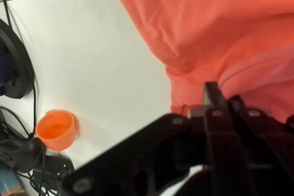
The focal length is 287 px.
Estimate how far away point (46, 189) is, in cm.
56.7
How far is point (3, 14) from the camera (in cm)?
43.6
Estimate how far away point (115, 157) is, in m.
0.10
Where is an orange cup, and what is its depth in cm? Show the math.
Pixel: (56, 129)
Opposite edges: (45, 115), (73, 143)
Size in pixels = √((73 − 45)² + (143 − 115)²) = 40 px
Physical size ≈ 6.6 cm
Distance = focal length × physical size ÷ size in pixels = 287 × 6.6 ÷ 40 = 47.4 cm
